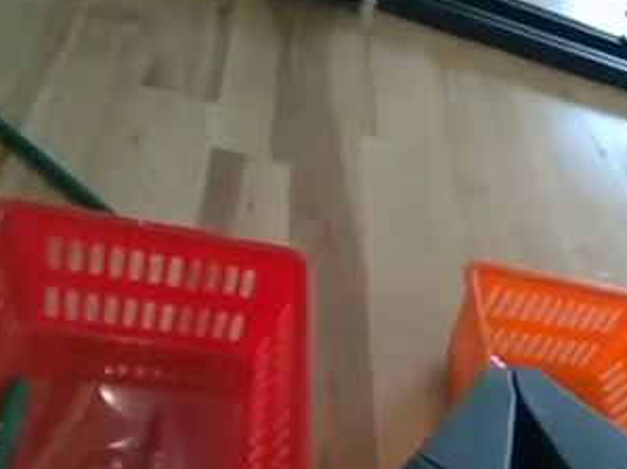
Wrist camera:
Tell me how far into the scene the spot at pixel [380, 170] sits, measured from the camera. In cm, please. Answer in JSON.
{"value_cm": 42.8}
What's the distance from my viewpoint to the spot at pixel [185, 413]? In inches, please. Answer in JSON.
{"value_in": 11.0}
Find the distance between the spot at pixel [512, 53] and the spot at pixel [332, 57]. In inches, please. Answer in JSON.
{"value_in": 7.5}
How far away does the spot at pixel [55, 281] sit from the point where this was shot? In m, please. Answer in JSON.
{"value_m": 0.280}
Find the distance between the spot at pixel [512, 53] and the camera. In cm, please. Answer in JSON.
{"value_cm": 59.7}
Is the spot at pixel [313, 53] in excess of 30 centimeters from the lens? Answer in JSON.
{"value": true}
